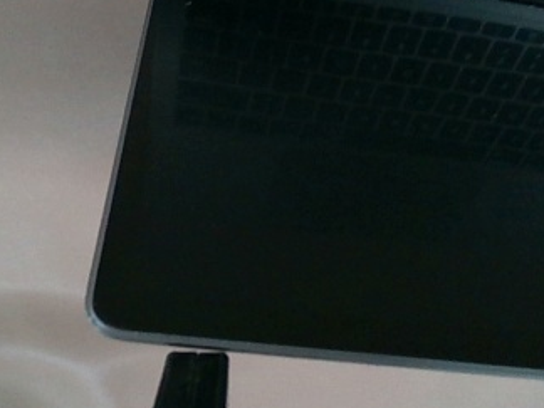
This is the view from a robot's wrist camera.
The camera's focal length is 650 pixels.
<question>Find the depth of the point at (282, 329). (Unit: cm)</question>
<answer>roughly 16.2 cm</answer>
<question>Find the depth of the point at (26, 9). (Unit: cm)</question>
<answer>roughly 31.4 cm</answer>
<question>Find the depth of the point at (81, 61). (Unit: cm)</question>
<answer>roughly 33.8 cm</answer>
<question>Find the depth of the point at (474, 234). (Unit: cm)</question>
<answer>roughly 19.9 cm</answer>
